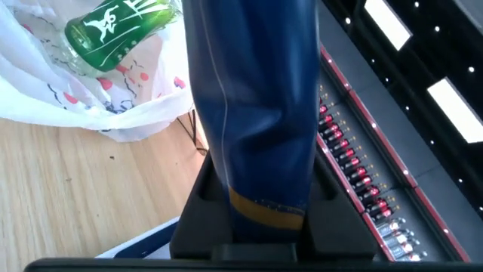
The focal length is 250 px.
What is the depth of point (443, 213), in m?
1.763
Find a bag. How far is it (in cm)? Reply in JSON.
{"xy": [42, 103], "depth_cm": 19.4}
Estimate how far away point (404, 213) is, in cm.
176.8
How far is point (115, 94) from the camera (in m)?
0.385
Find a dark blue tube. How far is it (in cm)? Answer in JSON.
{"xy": [252, 37], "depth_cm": 4.7}
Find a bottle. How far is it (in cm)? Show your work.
Location: (391, 226)
Endpoints: (379, 232), (405, 219)
Size in pixels = sqrt((405 - 379)**2 + (232 - 219)**2) = 29 px
Actual size ~ 21.3 cm
Distance = focal length * actual size / size in pixels = 250 * 21.3 / 29 = 183.6 cm
